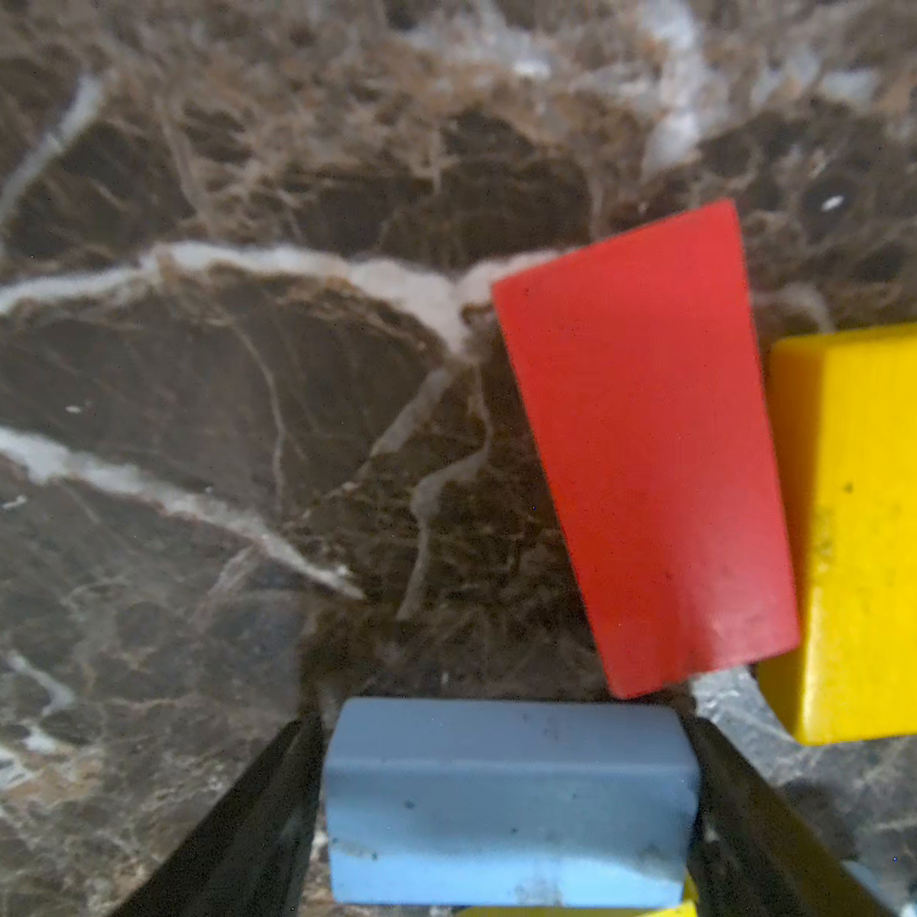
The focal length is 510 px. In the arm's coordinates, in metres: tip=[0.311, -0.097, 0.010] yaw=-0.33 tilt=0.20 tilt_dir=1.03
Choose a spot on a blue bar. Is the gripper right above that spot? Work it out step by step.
Blue bar: at (510, 802)
Going straight down, the gripper lands at: (499, 747)
Gap right in the image ≈ 0.000 m
Gap up in the image ≈ 0.002 m
Image right, in the arm's axes = (cos(yaw), sin(yaw)) = (cos(-0.33), sin(-0.33)) = (0.946, -0.324)
Image up, in the arm's axes = (-sin(yaw), cos(yaw)) = (0.324, 0.946)
Move = gap right × image right + gap up × image up = 0.000 × (0.946, -0.324) + 0.002 × (0.324, 0.946) = (0.001, 0.002) m
New position = tip + move = (0.311, -0.097) + (0.001, 0.002) = (0.312, -0.095) m
Distance to move = √(0.001² + 0.002²) = 0.002 m
Lined up (within 0.02 m)? 0.002 < 0.02, so yes
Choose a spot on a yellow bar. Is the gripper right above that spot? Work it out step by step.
Yellow bar: at (897, 533)
Going straight down, the gripper lands at: (499, 747)
Gap right in the image ≈ 0.054 m
Gap up in the image ≈ 0.045 m
Image right, in the arm's axes = (cos(yaw), sin(yaw)) = (cos(-0.33), sin(-0.33)) = (0.946, -0.324)
Image up, in the arm's axes = (-sin(yaw), cos(yaw)) = (0.324, 0.946)
Move = gap right × image right + gap up × image up = 0.054 × (0.946, -0.324) + 0.045 × (0.324, 0.946) = (0.066, 0.025) m
New position = tip + move = (0.311, -0.097) + (0.066, 0.025) = (0.377, -0.072) m
Distance to move = √(0.066² + 0.025²) = 0.071 m
Lined up (within 0.02 m)? 0.071 ≥ 0.02, so no
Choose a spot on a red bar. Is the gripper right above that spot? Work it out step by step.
Red bar: at (644, 445)
Going straight down, the gripper lands at: (499, 747)
Gap right in the image ≈ 0.018 m
Gap up in the image ≈ 0.058 m
Image right, in the arm's axes = (cos(yaw), sin(yaw)) = (cos(-0.33), sin(-0.33)) = (0.946, -0.324)
Image up, in the arm's axes = (-sin(yaw), cos(yaw)) = (0.324, 0.946)
Move = gap right × image right + gap up × image up = 0.018 × (0.946, -0.324) + 0.058 × (0.324, 0.946) = (0.036, 0.049) m
New position = tip + move = (0.311, -0.097) + (0.036, 0.049) = (0.347, -0.048) m
Distance to move = √(0.036² + 0.049²) = 0.061 m
Lined up (within 0.02 m)? 0.061 ≥ 0.02, so no
